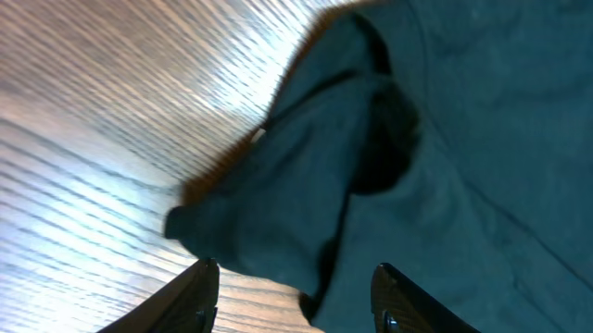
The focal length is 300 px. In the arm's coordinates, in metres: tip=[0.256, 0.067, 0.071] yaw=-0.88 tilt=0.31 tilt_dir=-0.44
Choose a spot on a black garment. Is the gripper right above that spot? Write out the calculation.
Black garment: pixel (404, 80)
Spot straight below the gripper: (258, 191)
Gap right in the picture ≈ 0.084 m
Gap up in the picture ≈ 0.056 m
Picture right, in the arm's axes = (cos(yaw), sin(yaw)) = (cos(-0.88), sin(-0.88)) = (0.637, -0.771)
Picture up, in the arm's axes = (-sin(yaw), cos(yaw)) = (0.771, 0.637)
Move = gap right × picture right + gap up × picture up = 0.084 × (0.637, -0.771) + 0.056 × (0.771, 0.637) = (0.097, -0.029) m
Target = tip + move = (0.256, 0.067) + (0.097, -0.029) = (0.353, 0.038) m
Distance to move = √(0.097² + (-0.029)²) = 0.101 m
Lined up (within 0.02 m)? 0.101 ≥ 0.02, so no
